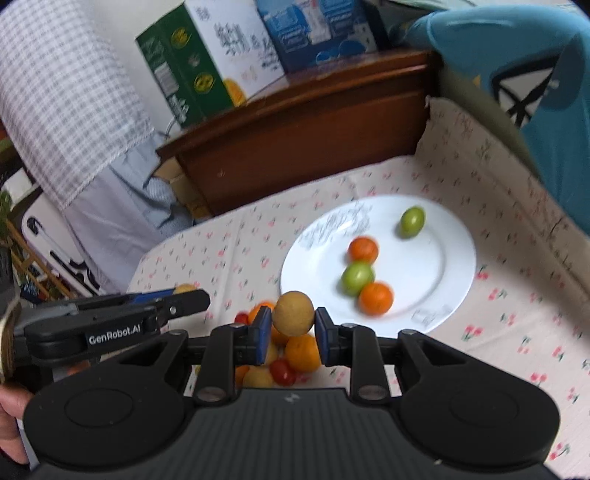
Prompt: Is the spot at pixel 171,312 or the spot at pixel 65,253 the nearer one?
Response: Looks like the spot at pixel 171,312.

Prompt: Need the farther of the spot at pixel 519,314 and the spot at pixel 179,40 from the camera.
Response: That would be the spot at pixel 179,40.

Prompt: For this image, determine the depth of the spot at pixel 271,119.
Response: 15 inches, roughly.

Prompt: Is it the spot at pixel 255,285 or the spot at pixel 246,233 that's closer to the camera?
Response: The spot at pixel 255,285 is nearer.

